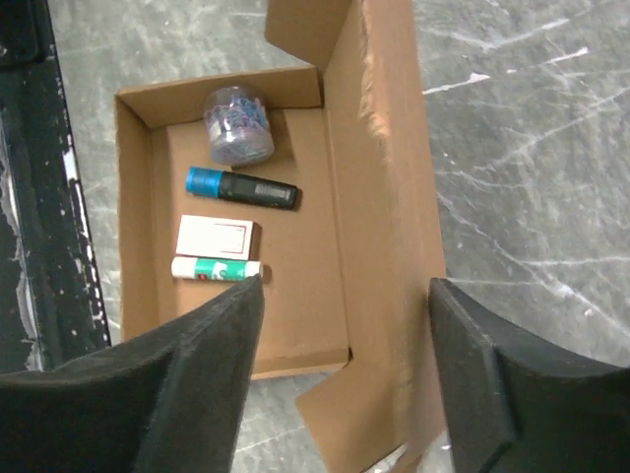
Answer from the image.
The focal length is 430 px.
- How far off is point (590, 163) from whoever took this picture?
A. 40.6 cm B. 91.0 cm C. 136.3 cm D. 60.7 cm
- A
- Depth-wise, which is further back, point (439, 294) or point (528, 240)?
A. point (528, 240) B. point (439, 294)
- A
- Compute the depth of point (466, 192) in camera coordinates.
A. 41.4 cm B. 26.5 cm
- A
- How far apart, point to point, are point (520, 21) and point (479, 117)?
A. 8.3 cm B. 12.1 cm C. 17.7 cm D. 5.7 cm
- B
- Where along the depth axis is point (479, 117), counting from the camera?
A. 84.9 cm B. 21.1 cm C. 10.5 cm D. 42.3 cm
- D
